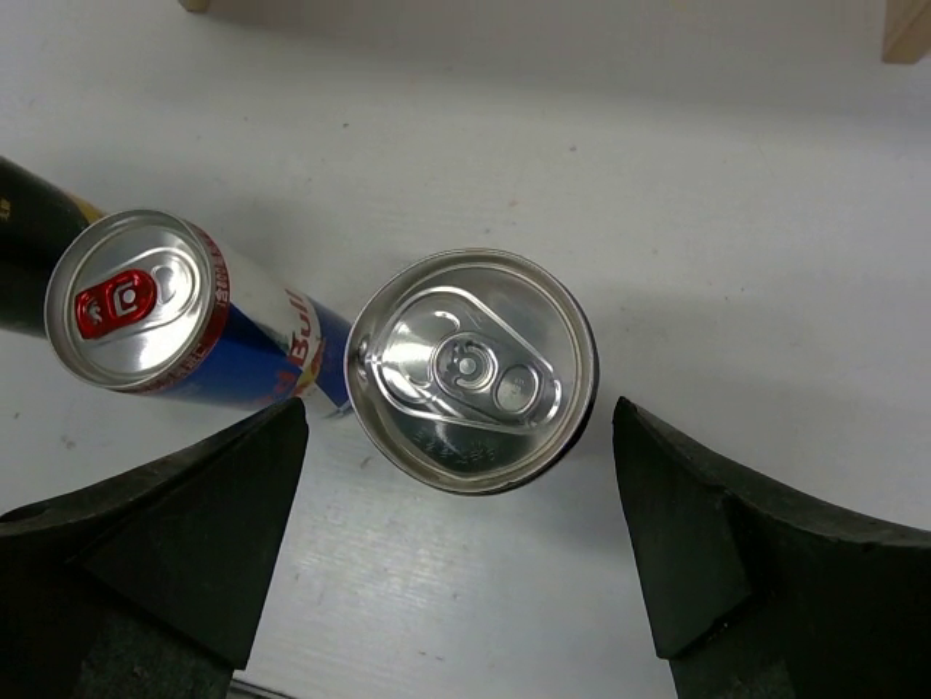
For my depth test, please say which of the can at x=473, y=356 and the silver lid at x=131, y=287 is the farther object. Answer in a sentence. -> Given the can at x=473, y=356 and the silver lid at x=131, y=287, the farther one from the lens is the silver lid.
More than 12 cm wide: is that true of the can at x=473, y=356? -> No
